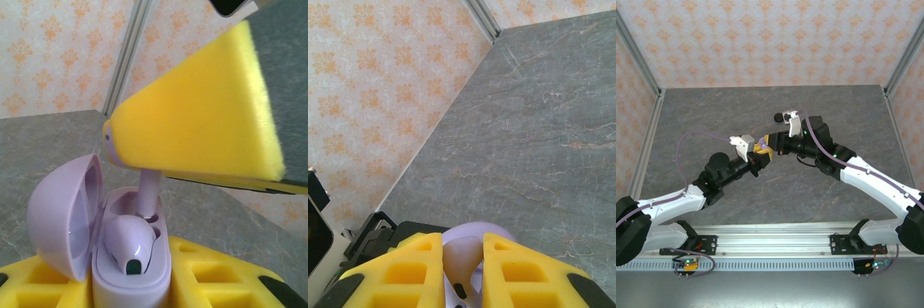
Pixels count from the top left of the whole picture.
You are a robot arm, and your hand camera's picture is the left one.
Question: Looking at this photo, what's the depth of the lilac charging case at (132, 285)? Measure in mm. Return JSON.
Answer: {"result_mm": 57}

